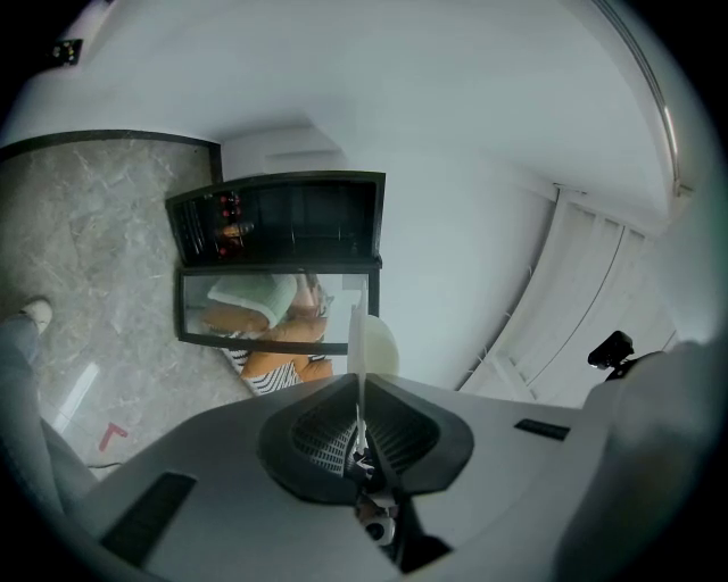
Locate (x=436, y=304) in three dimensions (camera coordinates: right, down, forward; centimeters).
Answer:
(65.9, 11.6, 147.2)

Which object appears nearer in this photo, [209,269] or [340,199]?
[209,269]

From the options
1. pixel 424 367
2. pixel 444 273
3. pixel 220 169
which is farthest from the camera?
pixel 424 367

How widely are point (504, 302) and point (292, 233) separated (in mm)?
2119

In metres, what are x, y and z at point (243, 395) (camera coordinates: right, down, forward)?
(-0.975, 0.854, 1.115)

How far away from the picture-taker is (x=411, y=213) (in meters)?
1.053

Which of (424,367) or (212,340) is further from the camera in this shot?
(424,367)

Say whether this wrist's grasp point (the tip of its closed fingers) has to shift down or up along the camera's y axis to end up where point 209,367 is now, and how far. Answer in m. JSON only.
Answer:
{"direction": "down", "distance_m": 0.437}

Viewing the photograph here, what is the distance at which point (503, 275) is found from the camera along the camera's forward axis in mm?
1380

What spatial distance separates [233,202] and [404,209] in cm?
98.5

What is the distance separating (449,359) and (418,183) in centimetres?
204.6

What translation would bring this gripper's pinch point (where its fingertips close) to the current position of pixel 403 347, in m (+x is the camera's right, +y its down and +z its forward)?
(0.417, 0.540, 1.629)

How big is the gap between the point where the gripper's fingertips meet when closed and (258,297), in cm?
78.6

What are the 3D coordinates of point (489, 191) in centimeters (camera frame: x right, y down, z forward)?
(92.4, -73.0, 98.0)

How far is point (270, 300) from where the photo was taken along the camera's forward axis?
73.9 centimetres

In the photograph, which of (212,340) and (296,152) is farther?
(296,152)

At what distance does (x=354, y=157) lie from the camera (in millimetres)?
846

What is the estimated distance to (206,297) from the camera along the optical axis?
2.241ft

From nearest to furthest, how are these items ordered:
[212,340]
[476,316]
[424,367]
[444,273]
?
[212,340]
[444,273]
[476,316]
[424,367]

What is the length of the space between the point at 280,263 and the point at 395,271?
0.845m

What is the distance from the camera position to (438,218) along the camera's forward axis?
1.081 m

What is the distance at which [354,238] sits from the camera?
2.855 ft

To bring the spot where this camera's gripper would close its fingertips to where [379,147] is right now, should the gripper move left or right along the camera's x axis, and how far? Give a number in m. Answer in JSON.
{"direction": "right", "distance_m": 0.087}

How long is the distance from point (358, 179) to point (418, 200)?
0.626 metres

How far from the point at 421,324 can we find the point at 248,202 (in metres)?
1.643

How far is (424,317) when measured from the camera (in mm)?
1543

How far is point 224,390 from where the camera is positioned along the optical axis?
0.921 meters
